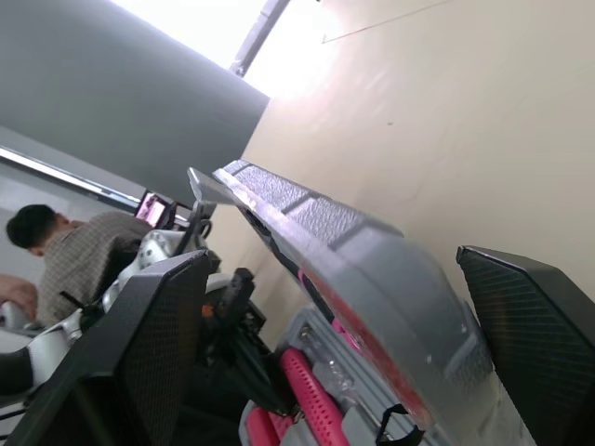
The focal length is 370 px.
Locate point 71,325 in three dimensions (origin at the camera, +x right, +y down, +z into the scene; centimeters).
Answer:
(-23.8, 10.5, 37.7)

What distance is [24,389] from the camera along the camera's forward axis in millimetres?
343

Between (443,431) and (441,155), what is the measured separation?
203mm

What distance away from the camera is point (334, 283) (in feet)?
0.245

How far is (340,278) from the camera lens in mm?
75

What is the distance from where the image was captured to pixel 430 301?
75mm

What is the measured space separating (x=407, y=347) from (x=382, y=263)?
17 millimetres

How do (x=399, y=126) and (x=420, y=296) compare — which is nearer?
(x=420, y=296)

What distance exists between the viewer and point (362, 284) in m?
0.072

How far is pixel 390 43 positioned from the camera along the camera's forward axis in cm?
38.4

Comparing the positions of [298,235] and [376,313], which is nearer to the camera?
[376,313]

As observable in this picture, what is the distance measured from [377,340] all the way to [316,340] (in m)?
0.204

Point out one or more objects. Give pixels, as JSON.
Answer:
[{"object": "person", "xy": [56, 260]}]

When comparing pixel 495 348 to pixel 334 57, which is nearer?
pixel 495 348

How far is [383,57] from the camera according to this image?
0.386 meters

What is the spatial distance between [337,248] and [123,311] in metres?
0.046

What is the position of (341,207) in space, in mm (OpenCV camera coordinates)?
(13, -5, 105)

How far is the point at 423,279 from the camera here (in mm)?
77
